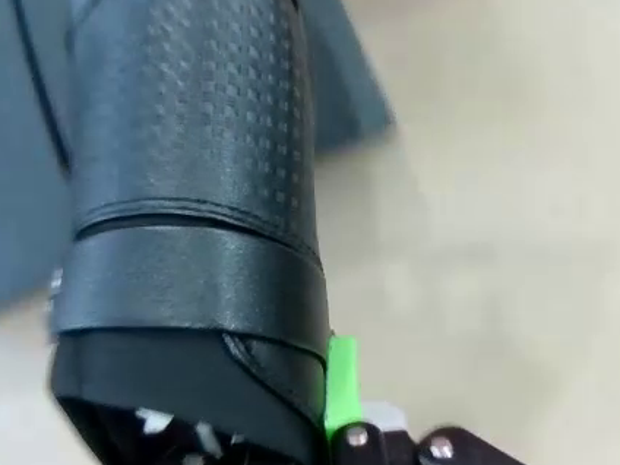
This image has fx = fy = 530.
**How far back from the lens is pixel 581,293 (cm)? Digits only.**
34.1

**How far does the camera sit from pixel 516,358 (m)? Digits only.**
0.345

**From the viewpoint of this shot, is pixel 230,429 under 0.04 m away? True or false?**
False

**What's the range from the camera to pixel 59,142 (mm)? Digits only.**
349

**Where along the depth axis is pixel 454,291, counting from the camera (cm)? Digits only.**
36.0

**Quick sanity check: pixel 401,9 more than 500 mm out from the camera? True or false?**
False

